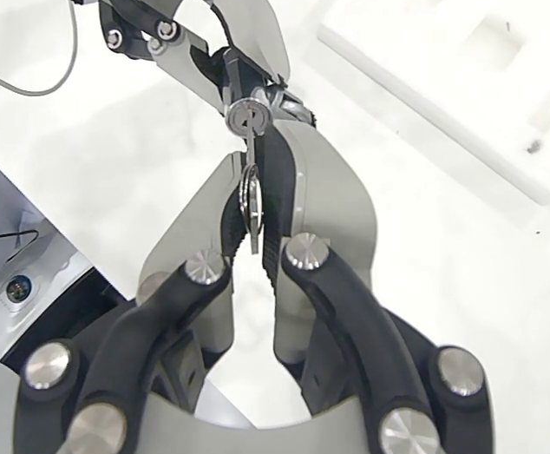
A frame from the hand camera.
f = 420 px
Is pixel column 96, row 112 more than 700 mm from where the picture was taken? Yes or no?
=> No.
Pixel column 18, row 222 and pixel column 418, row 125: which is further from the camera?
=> Farther: pixel column 18, row 222
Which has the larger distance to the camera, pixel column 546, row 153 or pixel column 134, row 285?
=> That's pixel column 134, row 285.
